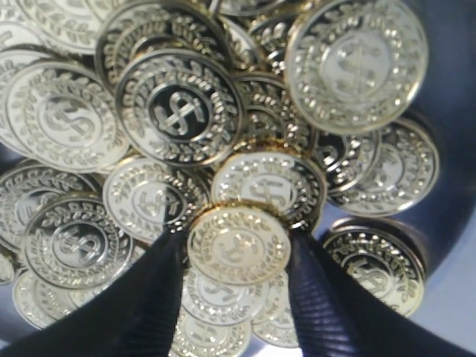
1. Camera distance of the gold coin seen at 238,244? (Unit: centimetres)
Approximately 11.5 cm.
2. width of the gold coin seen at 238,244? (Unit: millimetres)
I'd estimate 32 mm.
